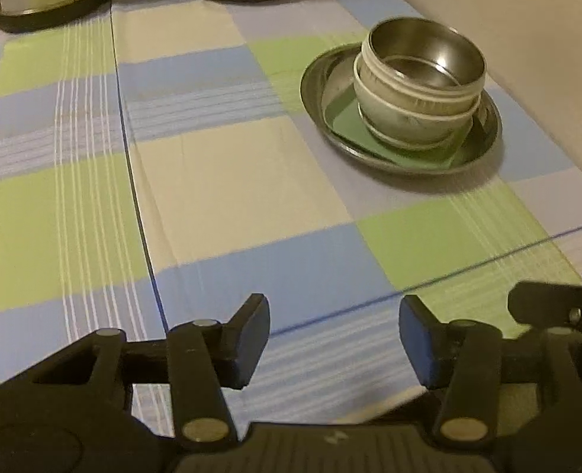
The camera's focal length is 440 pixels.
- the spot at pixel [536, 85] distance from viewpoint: 46.8 cm.
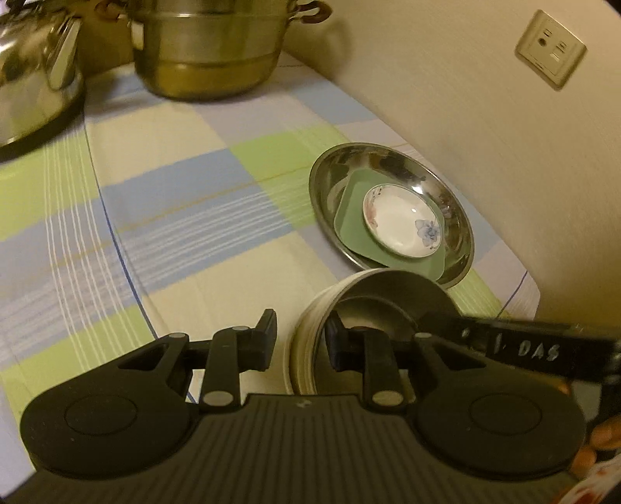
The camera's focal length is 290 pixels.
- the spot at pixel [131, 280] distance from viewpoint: 22.8 cm.
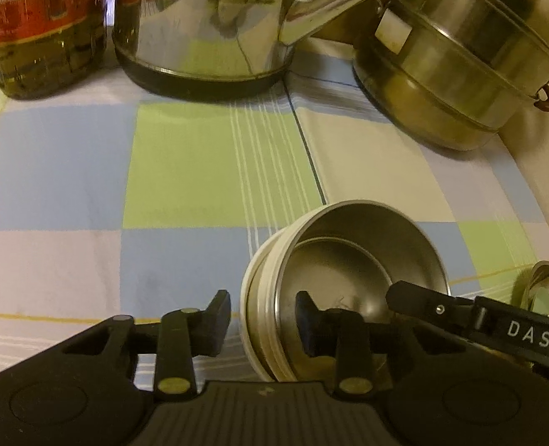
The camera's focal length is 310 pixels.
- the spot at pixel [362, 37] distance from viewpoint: 36.0 cm.
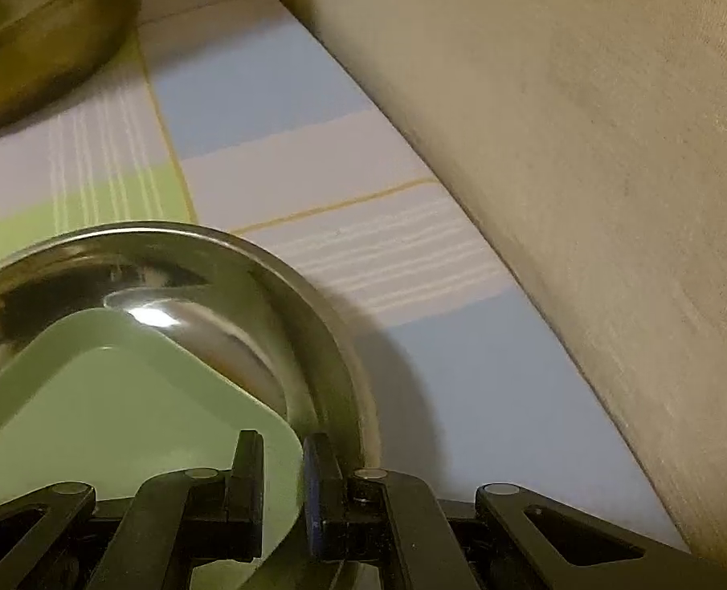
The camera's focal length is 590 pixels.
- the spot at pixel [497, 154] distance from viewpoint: 24.8 cm.
